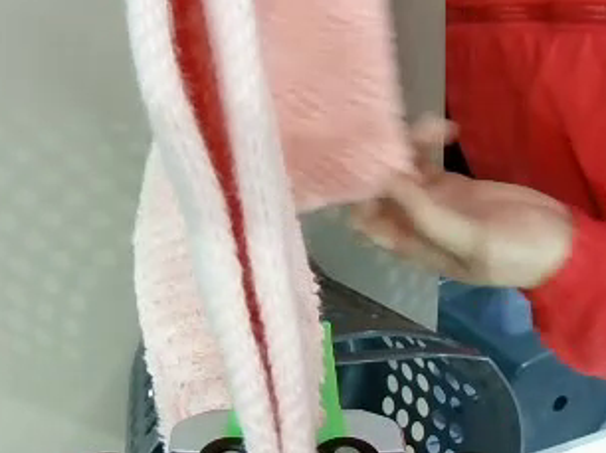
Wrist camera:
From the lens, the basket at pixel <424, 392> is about 513 mm away.
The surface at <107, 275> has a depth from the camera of 510 mm.
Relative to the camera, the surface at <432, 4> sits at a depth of 532 mm.
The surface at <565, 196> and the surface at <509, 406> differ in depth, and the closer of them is the surface at <509, 406>.
